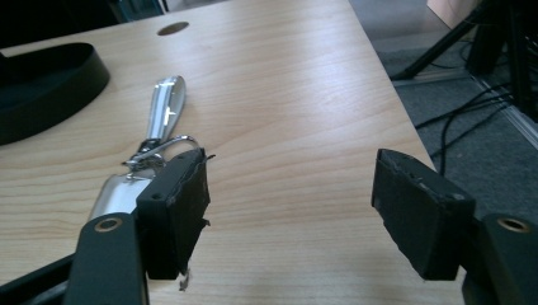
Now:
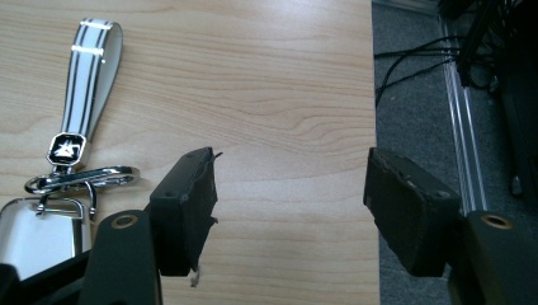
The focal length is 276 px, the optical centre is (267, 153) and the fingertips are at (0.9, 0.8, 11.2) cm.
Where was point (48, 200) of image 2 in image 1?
[136, 170]
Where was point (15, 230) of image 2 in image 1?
[113, 196]
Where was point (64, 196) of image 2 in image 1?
[146, 165]
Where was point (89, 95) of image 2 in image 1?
[165, 110]
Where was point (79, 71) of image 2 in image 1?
[159, 97]
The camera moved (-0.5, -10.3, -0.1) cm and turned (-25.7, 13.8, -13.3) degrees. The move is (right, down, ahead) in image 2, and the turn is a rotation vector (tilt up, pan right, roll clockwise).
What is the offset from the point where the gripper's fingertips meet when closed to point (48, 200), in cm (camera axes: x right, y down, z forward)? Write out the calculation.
In image 1: (136, 170)
Lens distortion: small
With the camera's turn undone = (136, 170) rotated by (25.7, -13.8, 13.3) degrees = (35, -19)
Parallax in y = -19 - 200 = -219 px
Pixels from centre = -19 - 153 = -172 px
Depth = (focal length * move down - pixels from centre * move ahead) / parallax = (276 * (-10.3) - (-172) * (-0.1)) / (-219) = (-2842.8 - 17.2) / (-219) = -2860 / (-219) = 13.1 cm
Right of the camera = (x - centre x) * depth / focal length = (48 - 267) * 13.1 / 276 = -10.4 cm
Down from the camera = (y - centre y) * depth / focal length = (200 - 153) * 13.1 / 276 = 2.2 cm
From the fingertips = (right, down, depth) - fingertips = (-10.4, 2.2, 13.1) - (0.9, 0.8, 11.2) = (-11.3, 1.4, 1.9) cm
Would closing now pinch that exact spot? no
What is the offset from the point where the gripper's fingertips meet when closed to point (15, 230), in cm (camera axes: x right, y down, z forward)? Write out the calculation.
In image 1: (113, 196)
Lens distortion: small
With the camera's turn undone = (113, 196) rotated by (25.7, -13.8, 13.3) degrees = (2, 8)
Parallax in y = 8 - 230 = -222 px
Pixels from centre = 8 - 153 = -145 px
Depth = (focal length * move down - pixels from centre * move ahead) / parallax = (276 * (-10.3) - (-145) * (-0.1)) / (-222) = (-2842.8 - 14.5) / (-222) = -2857.3 / (-222) = 12.9 cm
Right of the camera = (x - centre x) * depth / focal length = (15 - 267) * 12.9 / 276 = -11.8 cm
Down from the camera = (y - centre y) * depth / focal length = (230 - 153) * 12.9 / 276 = 3.6 cm
From the fingertips = (right, down, depth) - fingertips = (-11.8, 3.6, 12.9) - (0.9, 0.8, 11.2) = (-12.7, 2.8, 1.7) cm
Would closing now pinch that exact spot? no
